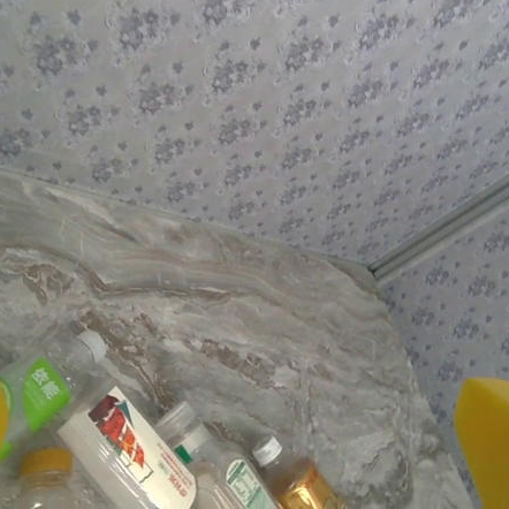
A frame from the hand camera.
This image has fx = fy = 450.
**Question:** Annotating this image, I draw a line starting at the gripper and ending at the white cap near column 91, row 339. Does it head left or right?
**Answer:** left

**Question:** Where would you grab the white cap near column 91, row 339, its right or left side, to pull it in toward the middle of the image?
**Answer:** right

